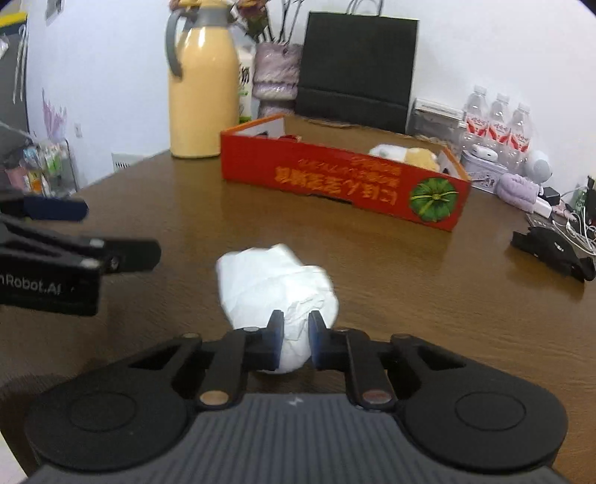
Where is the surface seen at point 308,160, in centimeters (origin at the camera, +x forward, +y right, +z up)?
(31.6, 1.2, 10.6)

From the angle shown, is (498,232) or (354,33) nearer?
(498,232)

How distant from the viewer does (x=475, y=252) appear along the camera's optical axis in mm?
273

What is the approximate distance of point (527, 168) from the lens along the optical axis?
1.554ft

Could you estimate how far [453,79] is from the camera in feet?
1.591

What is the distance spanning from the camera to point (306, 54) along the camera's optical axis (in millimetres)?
500

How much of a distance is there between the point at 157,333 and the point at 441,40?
0.746m

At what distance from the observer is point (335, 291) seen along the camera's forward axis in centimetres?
21.1

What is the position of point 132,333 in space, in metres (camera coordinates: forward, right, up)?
(0.160, -0.113, -0.057)

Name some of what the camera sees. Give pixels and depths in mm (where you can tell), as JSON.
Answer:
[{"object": "red cardboard box", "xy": [334, 178], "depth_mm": 318}, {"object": "crumpled white paper wad", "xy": [276, 286]}]

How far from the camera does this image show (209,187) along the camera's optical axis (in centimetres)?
35.4

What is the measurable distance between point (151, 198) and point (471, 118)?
645 millimetres

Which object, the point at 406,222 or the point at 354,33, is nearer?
the point at 406,222

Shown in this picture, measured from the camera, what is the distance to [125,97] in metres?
0.858

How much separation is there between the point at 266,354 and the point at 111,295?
170mm

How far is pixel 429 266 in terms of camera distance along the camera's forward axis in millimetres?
245

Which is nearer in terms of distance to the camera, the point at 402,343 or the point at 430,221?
the point at 402,343

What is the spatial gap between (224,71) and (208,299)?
40.4cm
